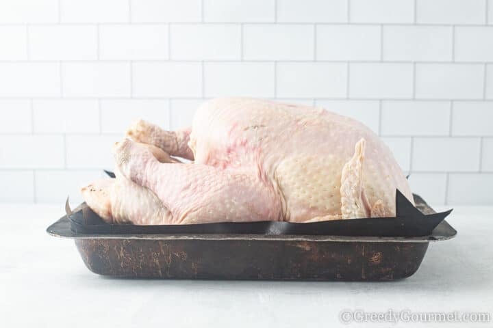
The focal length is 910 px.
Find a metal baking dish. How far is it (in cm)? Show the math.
Pixel: (255, 255)
Endpoints: (46, 230), (452, 236)
Size in pixels = √((452 − 46)² + (236 − 230)²) = 406 px
True size ≈ 41.2 cm
Distance = focal length × true size / size in pixels = 910 × 41.2 / 406 = 92.3 cm
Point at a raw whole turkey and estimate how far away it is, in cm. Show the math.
Pixel: (248, 169)
Endpoints: (81, 190), (396, 163)
Size in pixels = √((396 − 81)² + (190 − 163)²) = 316 px
True size ≈ 33.6 cm
Distance = focal length × true size / size in pixels = 910 × 33.6 / 316 = 96.8 cm
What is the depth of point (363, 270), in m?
0.931
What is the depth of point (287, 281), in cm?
96.1
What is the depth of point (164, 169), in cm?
97.5
